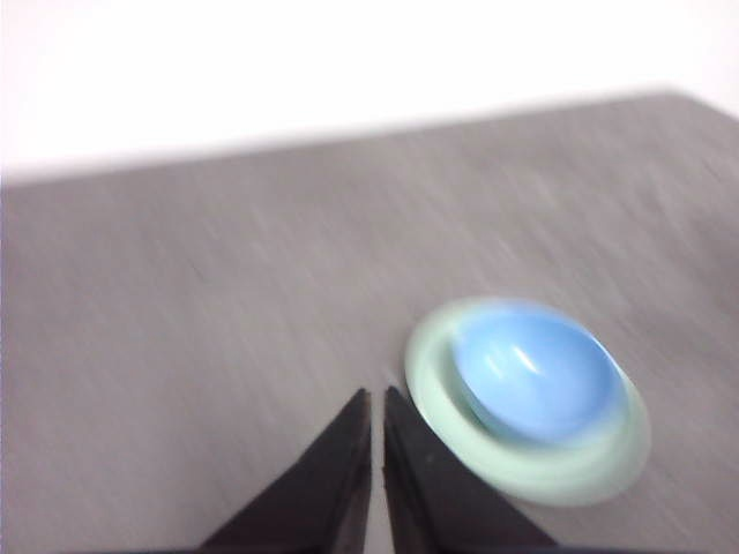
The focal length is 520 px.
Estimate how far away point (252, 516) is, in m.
0.073
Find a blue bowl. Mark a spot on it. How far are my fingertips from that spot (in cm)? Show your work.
Where the fingertips would meet: at (382, 403), depth ≈ 12.3 cm
Blue bowl: at (543, 381), depth ≈ 45.0 cm
Ahead = object depth − fingertip depth = 45.0 − 12.3 = 32.7 cm
Right of the fingertips ≈ 14.0 cm
Down from the fingertips ≈ 5.9 cm
Total distance = √(ahead² + right² + down²) = √(32.7² + 14.0² + 5.9²) = 36.1 cm
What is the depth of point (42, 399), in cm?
45.2
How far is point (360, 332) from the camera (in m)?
0.534
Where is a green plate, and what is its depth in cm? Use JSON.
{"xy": [583, 472], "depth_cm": 42.2}
